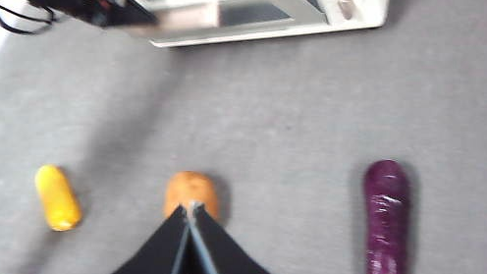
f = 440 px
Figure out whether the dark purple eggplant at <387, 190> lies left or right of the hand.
That's right.
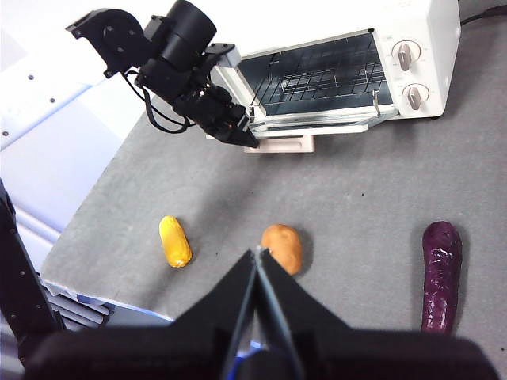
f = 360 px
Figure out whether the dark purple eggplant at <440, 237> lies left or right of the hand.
That's right.
